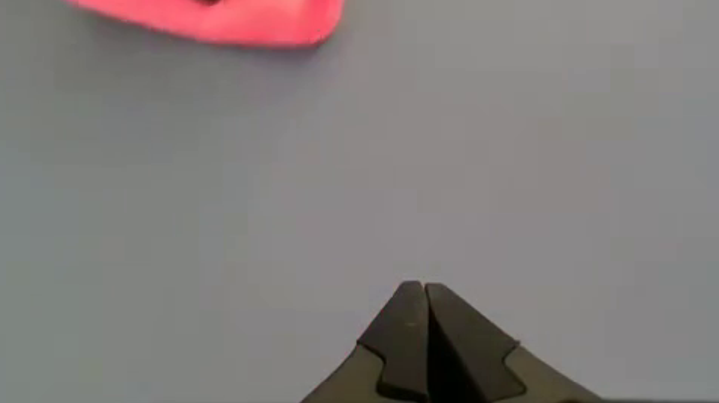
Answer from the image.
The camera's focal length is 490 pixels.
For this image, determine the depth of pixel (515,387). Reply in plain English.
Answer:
It's roughly 6.1cm from the lens.
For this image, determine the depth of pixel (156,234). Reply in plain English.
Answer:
It's roughly 27.5cm from the lens.
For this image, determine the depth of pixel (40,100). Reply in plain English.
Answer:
It's roughly 31.8cm from the lens.
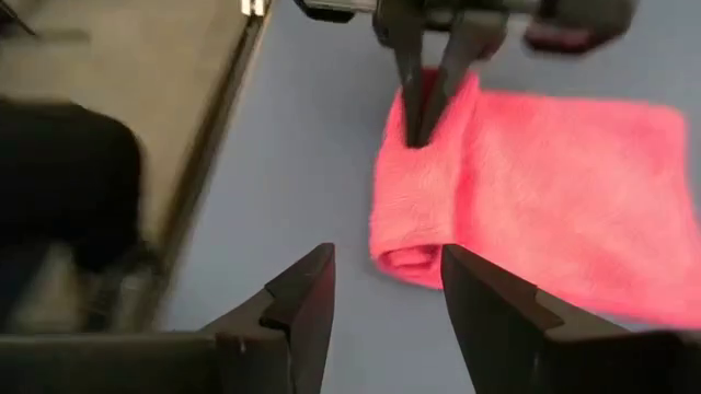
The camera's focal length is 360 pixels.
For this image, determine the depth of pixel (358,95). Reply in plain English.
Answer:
It's roughly 31.3cm from the lens.
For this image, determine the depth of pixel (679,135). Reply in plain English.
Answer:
It's roughly 23.8cm from the lens.
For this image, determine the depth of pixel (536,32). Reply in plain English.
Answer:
It's roughly 20.7cm from the lens.
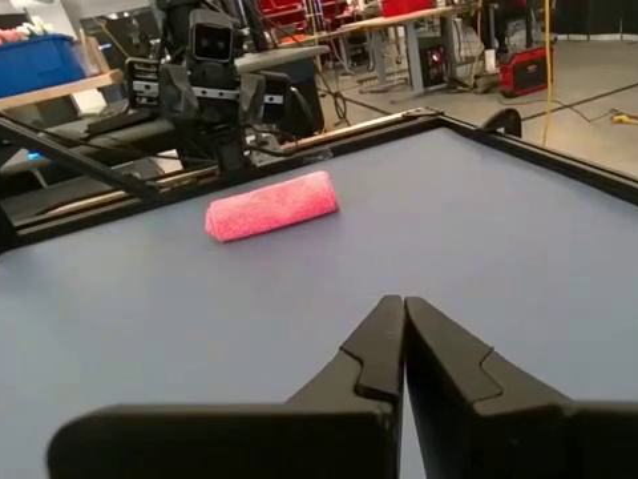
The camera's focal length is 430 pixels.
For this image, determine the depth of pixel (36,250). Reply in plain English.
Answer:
It's roughly 66.6cm from the lens.
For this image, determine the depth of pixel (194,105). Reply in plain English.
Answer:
It's roughly 55.4cm from the lens.
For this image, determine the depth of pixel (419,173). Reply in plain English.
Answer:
It's roughly 61.8cm from the lens.
